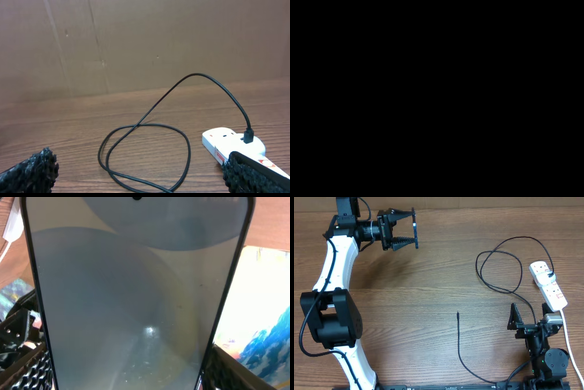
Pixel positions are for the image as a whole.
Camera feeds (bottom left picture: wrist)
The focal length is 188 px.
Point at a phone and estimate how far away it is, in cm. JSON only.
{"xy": [137, 286], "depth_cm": 7.0}
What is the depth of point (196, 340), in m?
0.079
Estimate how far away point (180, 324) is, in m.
0.076
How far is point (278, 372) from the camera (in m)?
1.272
